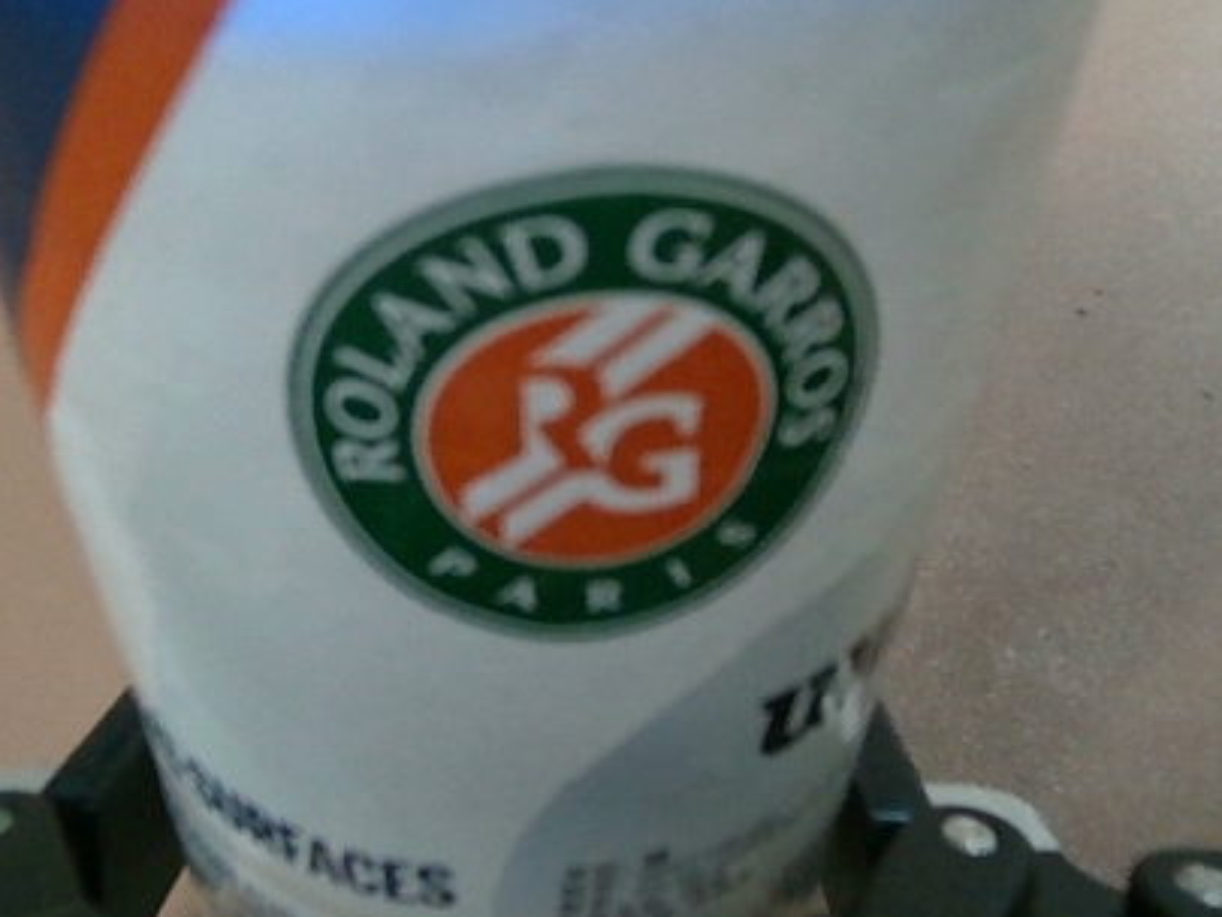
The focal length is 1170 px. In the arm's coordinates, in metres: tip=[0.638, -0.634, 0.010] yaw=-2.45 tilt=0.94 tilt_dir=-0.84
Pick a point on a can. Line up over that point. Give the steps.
Can: pixel (499, 7)
Going straight down, the gripper lands at: (520, 779)
Offset right in the image ≈ 0.015 m
Offset up in the image ≈ -0.034 m, ignoring height (the point only appears above the landing spot because of the viewpoint)
Image right, in the arm's axes = (cos(yaw), sin(yaw)) = (cos(-2.45), sin(-2.45)) = (-0.770, -0.638)
Image up, in the arm's axes = (-sin(yaw), cos(yaw)) = (0.638, -0.770)
Move = offset right × image right + offset up × image up = 0.015 × (-0.770, -0.638) + (-0.034) × (0.638, -0.770) = (-0.033, 0.017) m
Goal = tip + move = (0.638, -0.634) + (-0.033, 0.017) = (0.605, -0.617) m
Distance to move = √((-0.033)² + 0.017²) = 0.037 m
Already lined up (within 0.02 m)? 0.037 ≥ 0.02, so no
